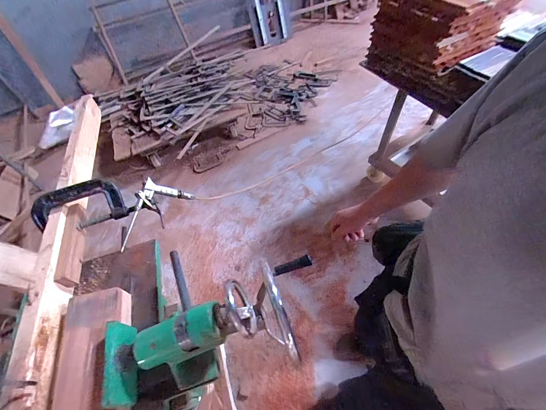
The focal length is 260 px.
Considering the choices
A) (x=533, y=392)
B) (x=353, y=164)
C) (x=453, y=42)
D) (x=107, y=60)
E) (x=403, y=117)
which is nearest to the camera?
(x=533, y=392)

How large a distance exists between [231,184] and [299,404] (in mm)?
1286

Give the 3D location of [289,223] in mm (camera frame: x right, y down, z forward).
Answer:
(104, 115, 1623)

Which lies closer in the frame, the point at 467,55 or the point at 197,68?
the point at 467,55

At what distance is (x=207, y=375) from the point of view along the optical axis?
44.3 cm

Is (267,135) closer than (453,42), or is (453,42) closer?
(453,42)

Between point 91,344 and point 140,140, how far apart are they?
164.3 cm

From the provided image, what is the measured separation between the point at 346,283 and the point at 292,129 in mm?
1288

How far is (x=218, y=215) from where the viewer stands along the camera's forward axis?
1709 mm

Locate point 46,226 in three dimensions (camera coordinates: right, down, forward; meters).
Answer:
(-0.519, 0.049, 0.597)

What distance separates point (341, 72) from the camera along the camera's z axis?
8.276ft

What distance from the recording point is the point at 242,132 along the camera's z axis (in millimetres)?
2088

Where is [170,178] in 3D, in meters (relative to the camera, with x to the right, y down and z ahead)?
(-0.822, -0.214, 2.091)

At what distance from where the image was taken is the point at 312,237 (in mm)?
1551

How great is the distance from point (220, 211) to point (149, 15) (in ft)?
5.59

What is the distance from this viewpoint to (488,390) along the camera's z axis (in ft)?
0.72

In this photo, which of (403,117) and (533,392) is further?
(403,117)

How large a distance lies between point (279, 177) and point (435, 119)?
40.73 inches

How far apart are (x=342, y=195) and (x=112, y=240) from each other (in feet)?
4.98

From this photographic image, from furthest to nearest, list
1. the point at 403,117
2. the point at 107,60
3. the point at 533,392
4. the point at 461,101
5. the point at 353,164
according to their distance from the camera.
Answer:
1. the point at 107,60
2. the point at 403,117
3. the point at 353,164
4. the point at 461,101
5. the point at 533,392

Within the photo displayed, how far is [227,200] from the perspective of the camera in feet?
5.85

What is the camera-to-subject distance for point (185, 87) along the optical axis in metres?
1.97

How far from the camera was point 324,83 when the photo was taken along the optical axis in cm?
240.3
